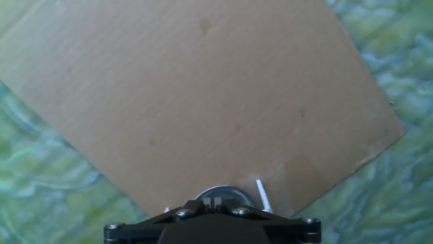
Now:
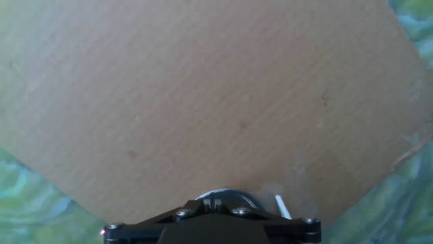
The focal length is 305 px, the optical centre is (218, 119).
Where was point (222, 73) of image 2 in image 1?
[224, 86]
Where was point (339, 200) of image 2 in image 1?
[309, 193]
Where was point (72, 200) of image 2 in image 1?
[100, 174]
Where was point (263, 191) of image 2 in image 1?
[248, 180]
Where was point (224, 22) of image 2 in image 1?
[229, 49]
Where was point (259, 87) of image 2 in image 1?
[251, 99]
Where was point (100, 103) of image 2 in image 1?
[131, 101]
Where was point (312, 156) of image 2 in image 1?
[289, 155]
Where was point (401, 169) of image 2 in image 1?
[360, 172]
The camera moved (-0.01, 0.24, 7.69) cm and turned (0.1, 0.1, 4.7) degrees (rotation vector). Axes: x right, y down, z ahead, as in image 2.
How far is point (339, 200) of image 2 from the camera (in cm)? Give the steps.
In image 1: (309, 193)
Lens distortion: small
Without the rotation = (309, 193) rotated by (-0.1, -0.1, -4.7) degrees = (314, 186)
Parallax in x = 314 - 339 = -25 px
Pixels from centre = 314 - 218 = 96 px
Depth = (focal length · move right - pixels from centre · move ahead) / parallax = (305 · (-0.01) - 96 · 7.69) / (-25) = (-3.05 - 738.24) / (-25) = -741.29 / (-25) = 29.7 cm
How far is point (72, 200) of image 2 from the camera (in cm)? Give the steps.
In image 1: (100, 174)
Lens distortion: small
Without the rotation = (100, 174) rotated by (-0.1, -0.1, -4.7) degrees = (104, 184)
Parallax in x = 104 - 72 = 32 px
Pixels from centre = 104 - 218 = -114 px
Depth = (focal length · move right - pixels from centre · move ahead) / parallax = (305 · (-0.01) - (-114) · 7.69) / 32 = (-3.05 - (-876.66)) / 32 = 873.61 / 32 = 27.3 cm
